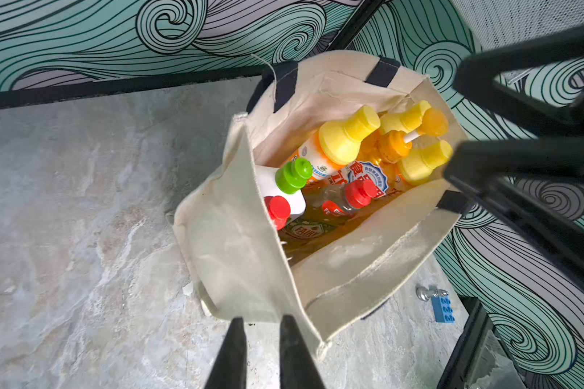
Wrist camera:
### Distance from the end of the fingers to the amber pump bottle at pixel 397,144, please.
About 279 mm from the amber pump bottle at pixel 397,144.

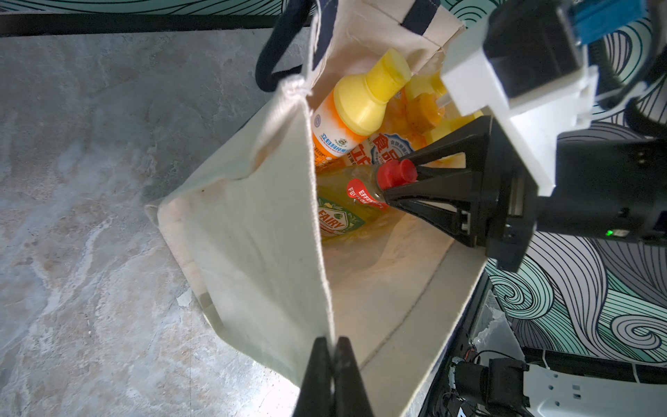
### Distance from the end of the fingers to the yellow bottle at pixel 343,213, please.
About 177 mm from the yellow bottle at pixel 343,213.

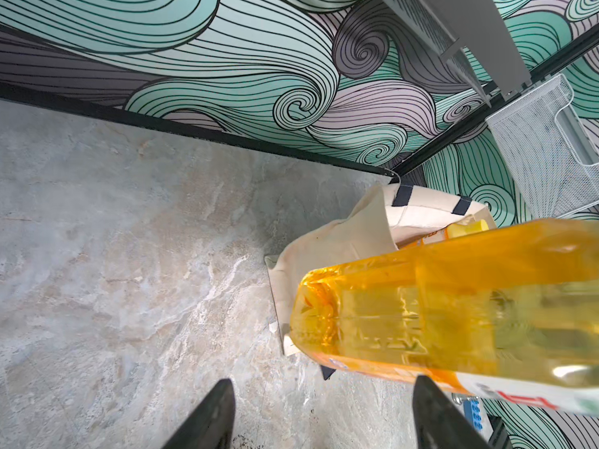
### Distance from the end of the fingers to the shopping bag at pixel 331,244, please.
About 233 mm from the shopping bag at pixel 331,244.

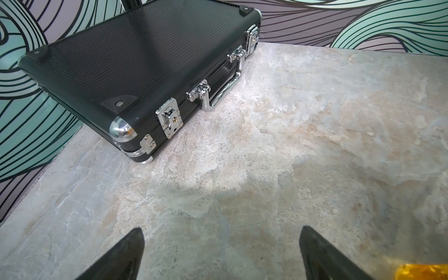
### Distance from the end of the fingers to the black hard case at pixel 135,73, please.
About 175 mm from the black hard case at pixel 135,73.

